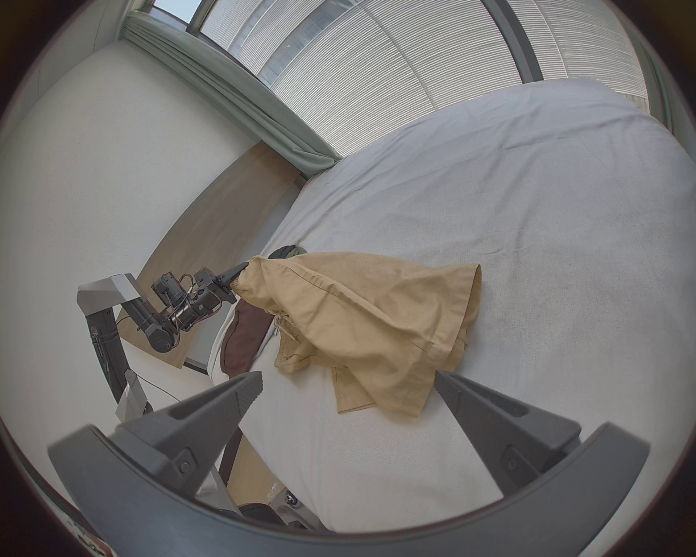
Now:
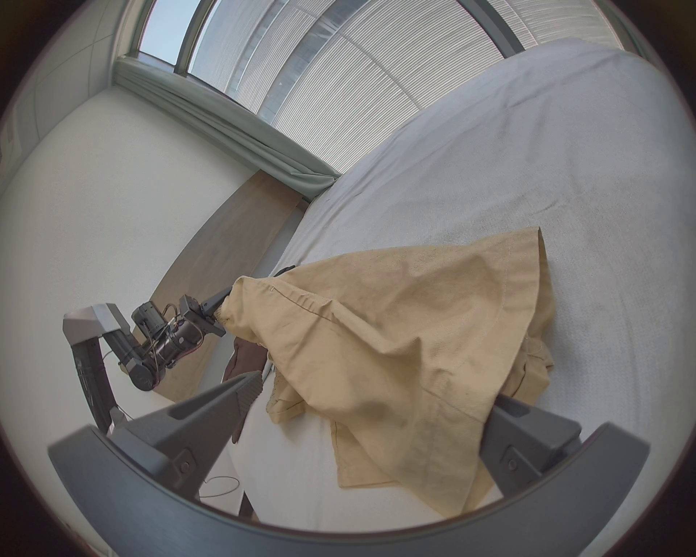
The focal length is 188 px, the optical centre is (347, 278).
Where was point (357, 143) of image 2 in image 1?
[362, 130]
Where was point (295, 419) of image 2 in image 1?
[302, 370]
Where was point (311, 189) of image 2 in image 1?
[310, 168]
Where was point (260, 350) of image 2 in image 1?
[266, 316]
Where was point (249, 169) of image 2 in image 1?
[251, 139]
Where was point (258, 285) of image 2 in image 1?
[278, 266]
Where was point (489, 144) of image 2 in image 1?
[474, 184]
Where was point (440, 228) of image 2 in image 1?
[421, 246]
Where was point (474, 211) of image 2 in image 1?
[446, 240]
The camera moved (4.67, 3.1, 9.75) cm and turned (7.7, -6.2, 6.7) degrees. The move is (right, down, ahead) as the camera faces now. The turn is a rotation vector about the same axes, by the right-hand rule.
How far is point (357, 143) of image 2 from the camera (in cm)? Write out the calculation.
Same point in image 1: (362, 130)
Lens distortion: too large to triangulate
Depth by eye ~ 103.8 cm
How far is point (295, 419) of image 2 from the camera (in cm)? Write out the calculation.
Same point in image 1: (302, 370)
Lens distortion: too large to triangulate
Depth by eye ~ 23.7 cm
